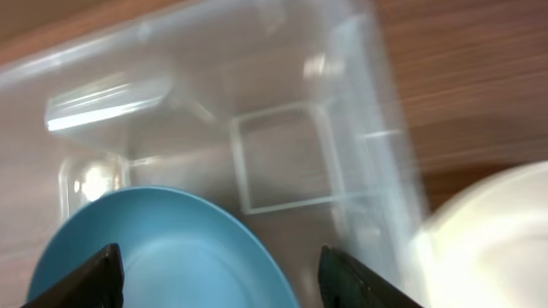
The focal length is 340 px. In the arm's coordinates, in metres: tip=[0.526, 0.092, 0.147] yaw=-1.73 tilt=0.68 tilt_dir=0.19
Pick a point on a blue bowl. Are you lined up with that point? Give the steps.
Blue bowl: at (204, 274)
Spot straight below the gripper: (288, 228)
Gap right in the picture ≈ -0.054 m
Gap up in the picture ≈ -0.030 m
Picture right, in the arm's axes = (cos(yaw), sin(yaw)) = (cos(-1.73), sin(-1.73)) = (-0.159, -0.987)
Picture up, in the arm's axes = (-sin(yaw), cos(yaw)) = (0.987, -0.159)
Move = gap right × picture right + gap up × picture up = -0.054 × (-0.159, -0.987) + (-0.030) × (0.987, -0.159) = (-0.021, 0.058) m
New position = tip + move = (0.526, 0.092) + (-0.021, 0.058) = (0.505, 0.150) m
Distance to move = √((-0.021)² + 0.058²) = 0.062 m
Lined up (within 0.02 m)? 0.062 ≥ 0.02, so no
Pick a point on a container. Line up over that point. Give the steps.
Container: at (290, 144)
Spot straight below the gripper: (288, 228)
Gap right in the picture ≈ 0.004 m
Gap up in the picture ≈ 0.060 m
Picture right, in the arm's axes = (cos(yaw), sin(yaw)) = (cos(-1.73), sin(-1.73)) = (-0.159, -0.987)
Picture up, in the arm's axes = (-sin(yaw), cos(yaw)) = (0.987, -0.159)
Move = gap right × picture right + gap up × picture up = 0.004 × (-0.159, -0.987) + 0.060 × (0.987, -0.159) = (0.059, -0.013) m
New position = tip + move = (0.526, 0.092) + (0.059, -0.013) = (0.585, 0.079) m
Distance to move = √(0.059² + (-0.013)²) = 0.060 m
Lined up already (within 0.02 m)? 0.060 ≥ 0.02, so no
